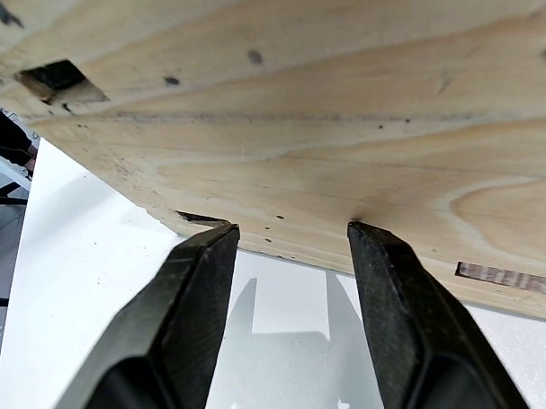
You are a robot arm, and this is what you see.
the surface at x=273, y=135 depth estimate (cm) ... 6.9
real distance the surface at x=521, y=196 to the surface at x=151, y=58 (cm) ... 8.9
range to the surface at x=103, y=222 (cm) ... 24.3
est. distance the surface at x=53, y=322 to the surface at x=103, y=222 (cm) ... 8.5
the surface at x=322, y=137 depth value (cm) ... 6.4
depth difference (the surface at x=53, y=322 farther than the surface at x=521, y=196) (cm) ... 12.7
greater camera distance (the surface at x=317, y=271, the surface at x=151, y=58) ... surface at x=317, y=271
